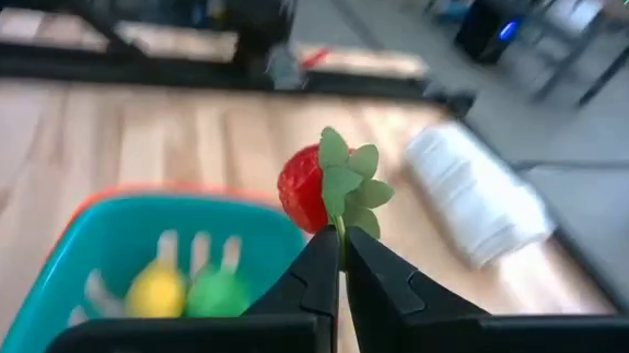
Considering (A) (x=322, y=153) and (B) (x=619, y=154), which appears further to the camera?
(B) (x=619, y=154)

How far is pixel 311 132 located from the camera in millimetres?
531

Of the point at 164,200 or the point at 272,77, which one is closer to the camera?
the point at 164,200

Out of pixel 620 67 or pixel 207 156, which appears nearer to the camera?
pixel 207 156

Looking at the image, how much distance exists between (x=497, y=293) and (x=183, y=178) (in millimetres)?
382

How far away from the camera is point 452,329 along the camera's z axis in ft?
0.147

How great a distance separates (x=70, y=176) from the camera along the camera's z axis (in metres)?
0.372

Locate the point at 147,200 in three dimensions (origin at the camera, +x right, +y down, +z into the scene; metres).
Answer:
(-0.125, 0.018, 0.266)

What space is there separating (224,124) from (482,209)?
1.144ft

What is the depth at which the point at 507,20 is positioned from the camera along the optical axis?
3.193m

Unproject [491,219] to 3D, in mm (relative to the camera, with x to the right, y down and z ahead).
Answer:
(200, 48, 399)

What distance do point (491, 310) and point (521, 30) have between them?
3.700 m

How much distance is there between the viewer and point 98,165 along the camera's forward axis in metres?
0.392

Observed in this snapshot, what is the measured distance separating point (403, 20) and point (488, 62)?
0.982 meters

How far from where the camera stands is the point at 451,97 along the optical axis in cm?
67.6

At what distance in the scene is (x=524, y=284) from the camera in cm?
42.2

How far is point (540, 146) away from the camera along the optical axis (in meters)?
2.743

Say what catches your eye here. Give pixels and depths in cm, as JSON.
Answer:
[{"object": "red toy strawberry", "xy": [300, 190], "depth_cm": 12.9}]
